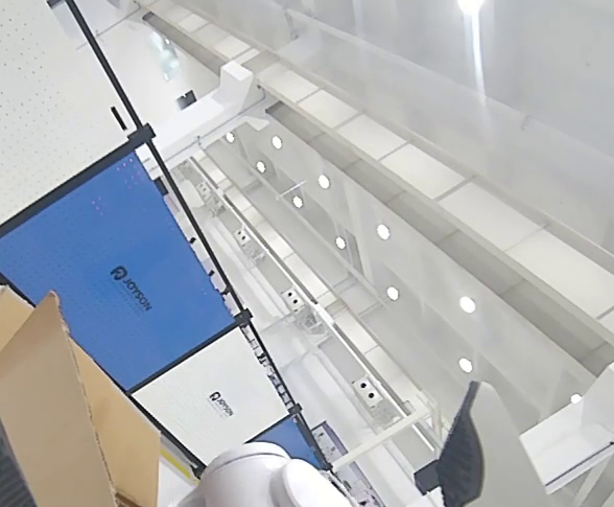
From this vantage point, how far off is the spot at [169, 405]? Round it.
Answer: approx. 12 feet
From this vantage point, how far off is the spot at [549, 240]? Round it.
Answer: approx. 18 feet
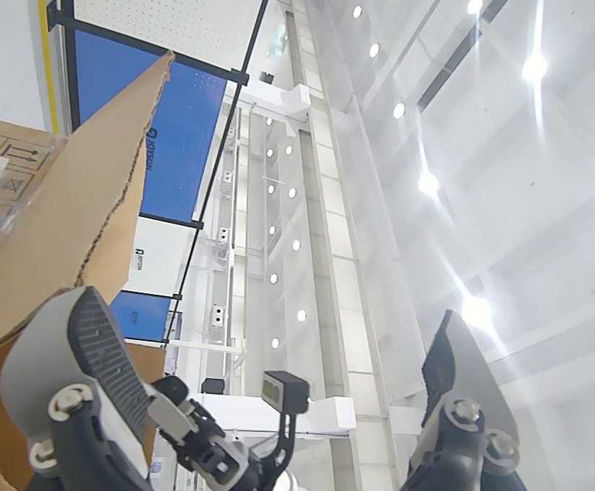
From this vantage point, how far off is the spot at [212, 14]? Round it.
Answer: approx. 7 feet
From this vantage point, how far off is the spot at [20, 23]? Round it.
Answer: approx. 5 feet
